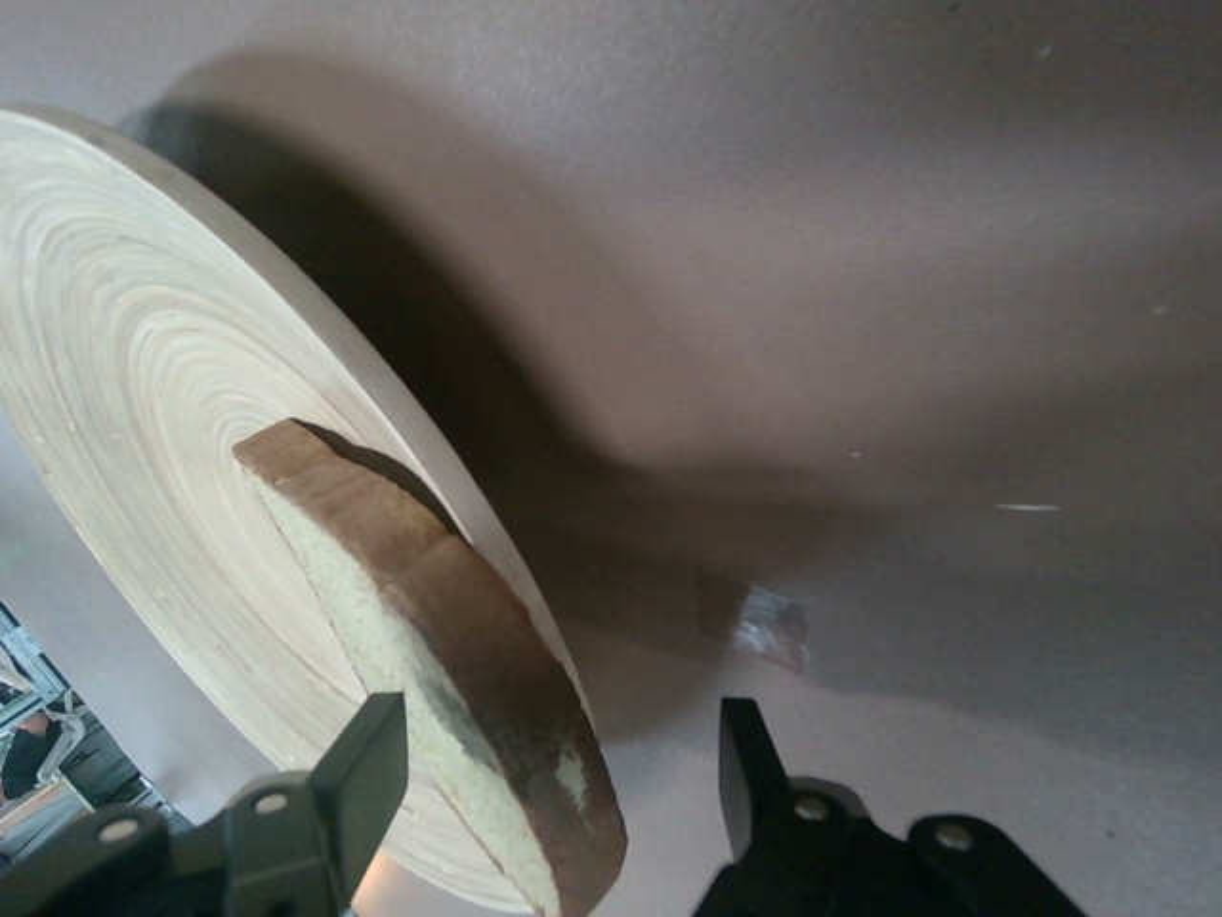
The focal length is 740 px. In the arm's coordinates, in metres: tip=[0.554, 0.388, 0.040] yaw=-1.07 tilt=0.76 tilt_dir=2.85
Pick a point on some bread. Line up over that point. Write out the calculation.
Bread: pixel (430, 625)
Spot straight below the gripper: (567, 730)
Offset right in the picture: about -0.022 m
Offset up in the picture: about 0.033 m
Picture right, in the arm's axes = (cos(yaw), sin(yaw)) = (cos(-1.07), sin(-1.07)) = (0.480, -0.877)
Picture up, in the arm's axes = (-sin(yaw), cos(yaw)) = (0.877, 0.480)
Move = offset right * picture right + offset up * picture up = -0.022 * (0.480, -0.877) + 0.033 * (0.877, 0.480) = (0.018, 0.035) m
New position = tip + move = (0.554, 0.388) + (0.018, 0.035) = (0.572, 0.423) m
Length of the move = sqrt(0.018^2 + 0.035^2) = 0.039 m
Lined up before the move (within 0.02 m)? 0.039 >= 0.02, so no
